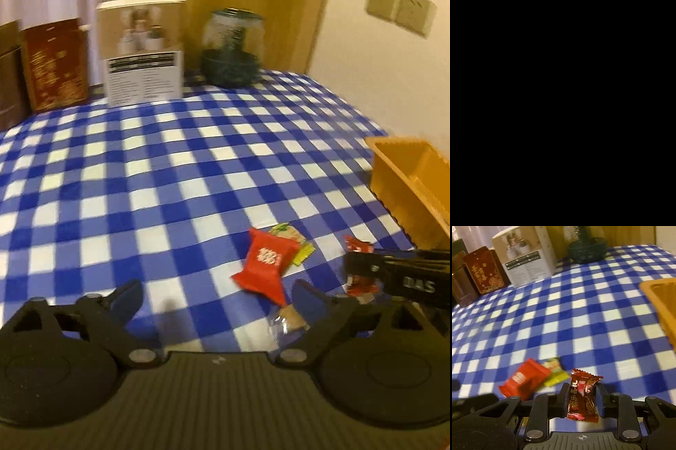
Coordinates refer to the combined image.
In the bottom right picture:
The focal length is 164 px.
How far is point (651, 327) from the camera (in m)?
0.236
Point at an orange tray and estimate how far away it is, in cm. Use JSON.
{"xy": [668, 319], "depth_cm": 15.2}
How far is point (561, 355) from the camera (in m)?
0.238
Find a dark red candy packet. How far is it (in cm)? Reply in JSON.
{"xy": [584, 396], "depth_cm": 13.8}
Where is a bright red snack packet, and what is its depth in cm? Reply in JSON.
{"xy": [523, 382], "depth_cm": 18.9}
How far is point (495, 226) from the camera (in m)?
0.946
